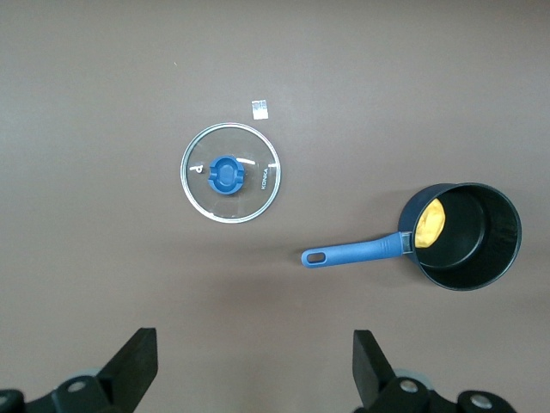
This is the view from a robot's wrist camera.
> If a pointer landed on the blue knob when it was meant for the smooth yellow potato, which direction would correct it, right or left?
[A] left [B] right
B
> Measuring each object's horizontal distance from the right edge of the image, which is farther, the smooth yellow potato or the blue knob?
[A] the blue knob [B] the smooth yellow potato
A
